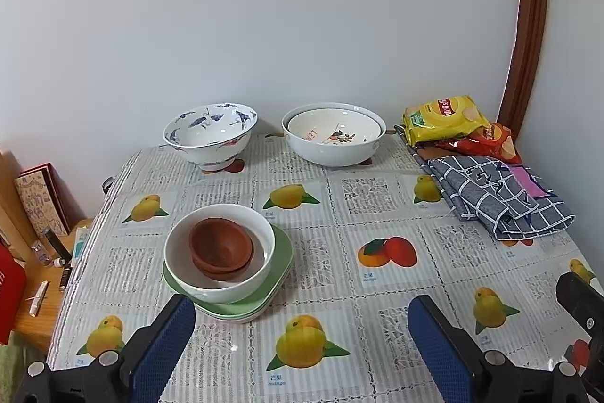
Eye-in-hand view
Q1. With the gripper opened to 6 centimetres, will the white bowl fit between the fingers?
A: Yes
B: No
A1. B

